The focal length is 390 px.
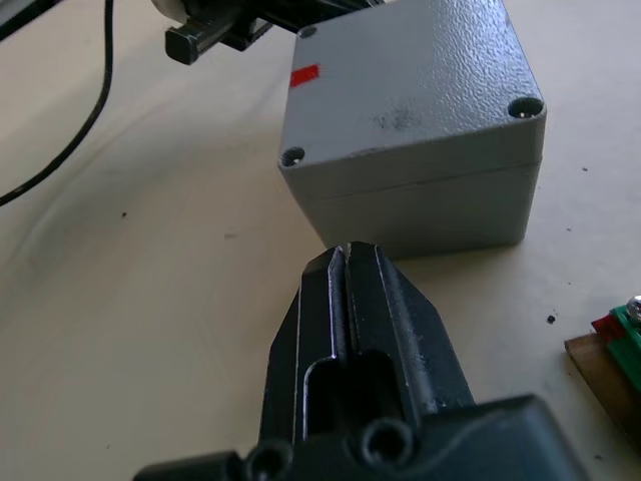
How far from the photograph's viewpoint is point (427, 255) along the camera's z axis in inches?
5.32

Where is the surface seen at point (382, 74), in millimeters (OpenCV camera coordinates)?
(18, -47, 113)

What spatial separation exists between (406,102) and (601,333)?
80mm

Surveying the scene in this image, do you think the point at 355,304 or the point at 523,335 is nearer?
the point at 355,304

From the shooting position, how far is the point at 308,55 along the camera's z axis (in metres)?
0.128

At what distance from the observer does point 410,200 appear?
0.371 ft

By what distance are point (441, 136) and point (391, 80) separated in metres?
0.028

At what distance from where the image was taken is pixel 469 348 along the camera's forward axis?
0.389 ft

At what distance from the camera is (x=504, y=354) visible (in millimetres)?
115

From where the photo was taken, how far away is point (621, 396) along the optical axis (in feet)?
0.313

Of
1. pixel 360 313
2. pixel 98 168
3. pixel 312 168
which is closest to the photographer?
pixel 360 313

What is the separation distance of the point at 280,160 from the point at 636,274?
0.110 meters

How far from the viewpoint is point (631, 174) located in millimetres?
134

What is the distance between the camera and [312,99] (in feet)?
0.370

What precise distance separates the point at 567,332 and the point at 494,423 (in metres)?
0.083

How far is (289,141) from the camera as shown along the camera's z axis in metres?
0.106

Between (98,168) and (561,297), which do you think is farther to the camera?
(98,168)

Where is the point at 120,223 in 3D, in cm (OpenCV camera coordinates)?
(-11.1, -0.7, 21.7)

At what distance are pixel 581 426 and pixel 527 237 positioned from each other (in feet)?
0.193

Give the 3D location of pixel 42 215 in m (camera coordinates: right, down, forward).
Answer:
(-0.170, -0.013, 0.237)

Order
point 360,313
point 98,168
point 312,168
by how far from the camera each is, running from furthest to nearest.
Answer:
point 98,168 > point 312,168 > point 360,313
